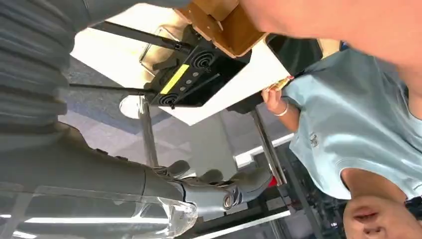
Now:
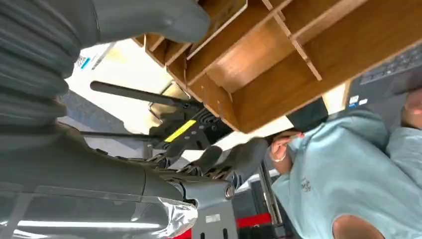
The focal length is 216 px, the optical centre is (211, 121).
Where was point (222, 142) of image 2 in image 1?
[219, 98]
